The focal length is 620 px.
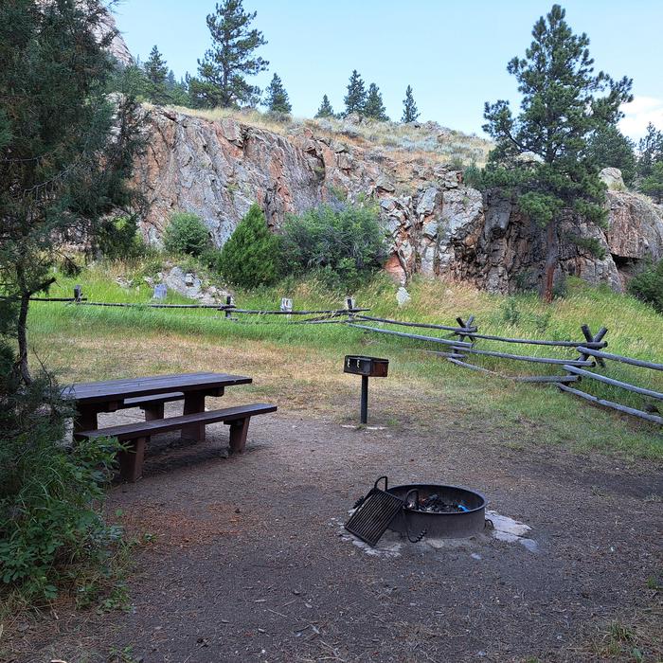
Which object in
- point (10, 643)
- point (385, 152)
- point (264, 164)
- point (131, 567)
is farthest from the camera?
point (385, 152)

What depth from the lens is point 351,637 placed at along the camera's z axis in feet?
9.13

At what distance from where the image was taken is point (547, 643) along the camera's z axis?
277 centimetres

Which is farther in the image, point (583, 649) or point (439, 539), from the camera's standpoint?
point (439, 539)

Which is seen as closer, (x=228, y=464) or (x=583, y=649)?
(x=583, y=649)

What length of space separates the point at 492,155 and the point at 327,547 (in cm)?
2223

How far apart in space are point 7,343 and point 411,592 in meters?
2.61

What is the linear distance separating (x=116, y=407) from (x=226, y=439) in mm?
1615

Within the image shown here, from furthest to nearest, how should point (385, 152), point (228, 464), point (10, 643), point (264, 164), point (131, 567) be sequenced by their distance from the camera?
point (385, 152)
point (264, 164)
point (228, 464)
point (131, 567)
point (10, 643)

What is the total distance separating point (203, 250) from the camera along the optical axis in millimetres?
19703

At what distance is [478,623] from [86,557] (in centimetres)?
199

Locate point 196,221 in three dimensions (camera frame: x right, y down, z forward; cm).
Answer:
(-433, -354, 1997)

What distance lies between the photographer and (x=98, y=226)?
12.2 feet

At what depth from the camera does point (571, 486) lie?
529cm

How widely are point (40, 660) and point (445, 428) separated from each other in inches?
211

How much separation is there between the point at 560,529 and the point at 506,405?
4.43m

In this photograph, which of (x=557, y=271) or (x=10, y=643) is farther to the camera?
(x=557, y=271)

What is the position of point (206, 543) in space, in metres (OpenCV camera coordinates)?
(-0.75, 1.27, 3.73)

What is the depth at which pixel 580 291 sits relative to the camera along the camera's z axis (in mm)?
24844

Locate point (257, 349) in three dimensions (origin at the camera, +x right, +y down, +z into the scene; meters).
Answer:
(-1.48, 0.37, 12.39)

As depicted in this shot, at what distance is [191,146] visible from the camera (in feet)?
70.3

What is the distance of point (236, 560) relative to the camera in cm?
352

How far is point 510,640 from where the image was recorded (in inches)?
110
